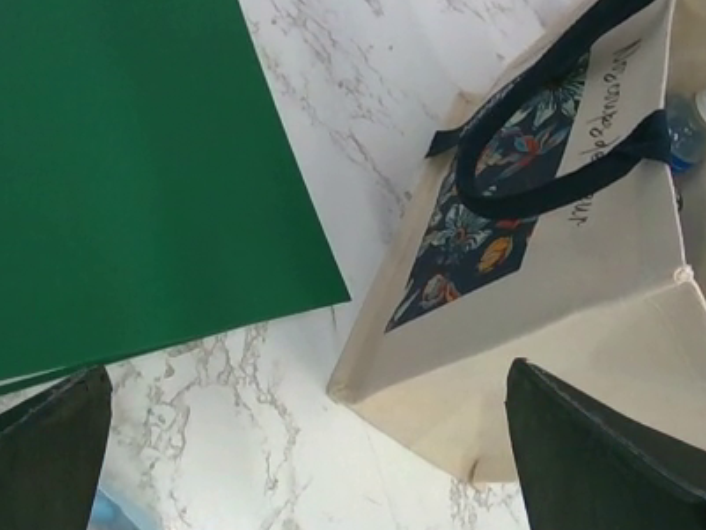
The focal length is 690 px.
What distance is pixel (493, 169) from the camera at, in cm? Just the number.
49.7
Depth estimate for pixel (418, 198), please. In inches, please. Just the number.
23.1
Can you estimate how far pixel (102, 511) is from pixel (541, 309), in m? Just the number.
0.249
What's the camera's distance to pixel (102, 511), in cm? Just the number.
35.0
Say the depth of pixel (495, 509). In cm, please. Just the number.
52.6
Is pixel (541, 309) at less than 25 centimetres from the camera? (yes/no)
no
